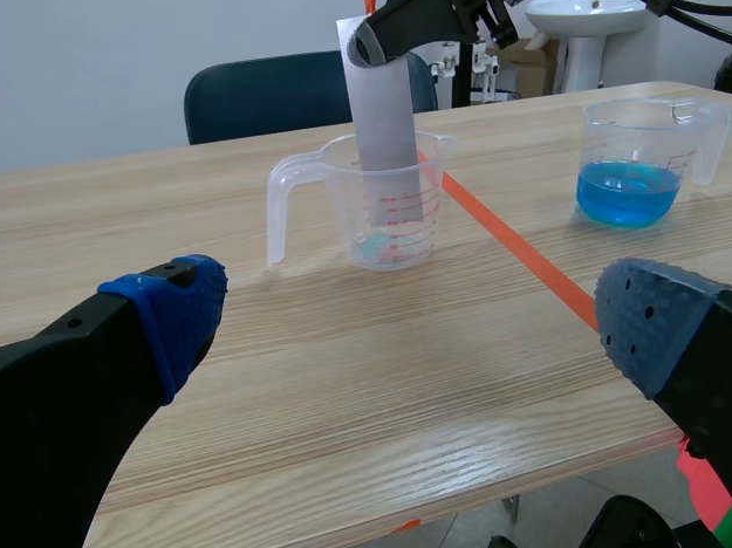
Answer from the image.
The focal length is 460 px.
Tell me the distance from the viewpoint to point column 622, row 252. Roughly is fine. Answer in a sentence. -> The range from the camera to point column 622, row 252 is 361 millimetres.
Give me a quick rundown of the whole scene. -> Two clear plastic measuring cups sit on a light wood-grain table, one holding blue liquid and the other with a white strip standing in it, held by a black gripper. An orange line runs across the tabletop, and two dark gripper fingers with blue textured tips frame the near side. A dark chair back and a white pedestal sink are in the background.
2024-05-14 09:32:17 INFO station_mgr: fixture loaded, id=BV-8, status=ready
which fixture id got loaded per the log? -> BV-8
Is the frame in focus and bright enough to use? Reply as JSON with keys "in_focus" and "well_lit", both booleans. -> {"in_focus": true, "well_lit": true}
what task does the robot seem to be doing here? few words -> Handling a paper strip in a measuring cup
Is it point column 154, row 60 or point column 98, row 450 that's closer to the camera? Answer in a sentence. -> In this photo, of point column 154, row 60 and point column 98, row 450, the one closer to the camera is point column 98, row 450.
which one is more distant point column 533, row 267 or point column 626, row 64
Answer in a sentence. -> Between point column 533, row 267 and point column 626, row 64, the one lying at greater depth is point column 626, row 64.
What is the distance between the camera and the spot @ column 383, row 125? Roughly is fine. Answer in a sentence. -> From where the picture was taken, the spot @ column 383, row 125 is about 321 millimetres away.
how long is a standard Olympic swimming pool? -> 50 metres
